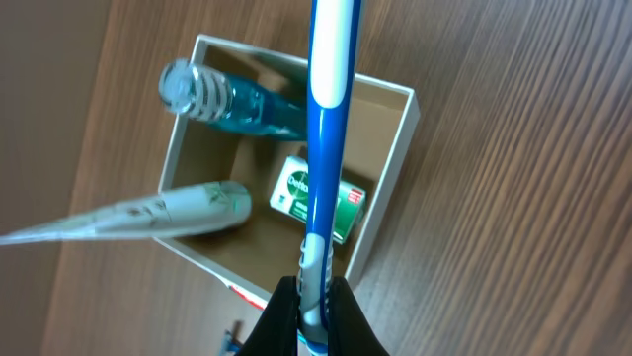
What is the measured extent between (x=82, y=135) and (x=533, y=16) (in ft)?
1.887

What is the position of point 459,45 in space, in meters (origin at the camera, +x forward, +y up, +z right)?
(0.292, 0.122, 0.131)

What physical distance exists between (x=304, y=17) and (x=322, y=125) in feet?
1.043

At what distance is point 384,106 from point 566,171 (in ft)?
0.539

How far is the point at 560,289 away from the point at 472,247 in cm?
7.6

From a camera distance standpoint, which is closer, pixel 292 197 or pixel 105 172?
pixel 292 197

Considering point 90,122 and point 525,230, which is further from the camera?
point 90,122

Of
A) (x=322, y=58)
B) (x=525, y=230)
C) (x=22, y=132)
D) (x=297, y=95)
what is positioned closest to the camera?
(x=322, y=58)

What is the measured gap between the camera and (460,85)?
29.3 cm

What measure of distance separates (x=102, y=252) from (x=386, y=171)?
458 mm

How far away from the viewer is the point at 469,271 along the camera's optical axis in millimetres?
297

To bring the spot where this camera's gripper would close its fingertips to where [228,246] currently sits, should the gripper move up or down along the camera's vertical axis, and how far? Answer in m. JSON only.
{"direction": "down", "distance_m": 0.035}

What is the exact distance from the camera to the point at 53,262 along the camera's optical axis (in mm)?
497

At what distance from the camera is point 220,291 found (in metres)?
0.397

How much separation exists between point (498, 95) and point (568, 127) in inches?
2.39

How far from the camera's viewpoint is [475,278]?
29.5 cm

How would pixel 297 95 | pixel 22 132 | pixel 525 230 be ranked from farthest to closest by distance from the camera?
pixel 22 132 → pixel 297 95 → pixel 525 230

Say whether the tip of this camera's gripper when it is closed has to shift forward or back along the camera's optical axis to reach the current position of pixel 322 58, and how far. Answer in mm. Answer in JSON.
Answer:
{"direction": "back", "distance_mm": 30}

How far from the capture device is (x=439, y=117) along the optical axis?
11.84 inches

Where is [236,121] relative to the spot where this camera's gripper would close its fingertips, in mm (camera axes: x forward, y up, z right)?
(123, 73, -54)

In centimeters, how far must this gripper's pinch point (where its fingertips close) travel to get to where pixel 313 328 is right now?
1.3

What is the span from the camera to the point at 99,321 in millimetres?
479

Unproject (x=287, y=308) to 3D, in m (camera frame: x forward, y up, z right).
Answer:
(0.073, -0.029, -0.007)

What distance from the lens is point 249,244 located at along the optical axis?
0.345 meters

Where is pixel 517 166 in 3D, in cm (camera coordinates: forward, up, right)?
(28.0, 1.1, 17.7)

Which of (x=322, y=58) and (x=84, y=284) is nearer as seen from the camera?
(x=322, y=58)

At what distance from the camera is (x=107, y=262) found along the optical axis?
1.533ft
